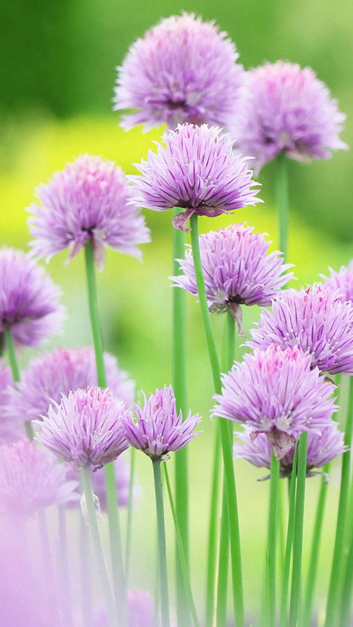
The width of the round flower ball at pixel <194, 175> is three centimetres.
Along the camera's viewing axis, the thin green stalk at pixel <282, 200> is forty-one centimetres out.
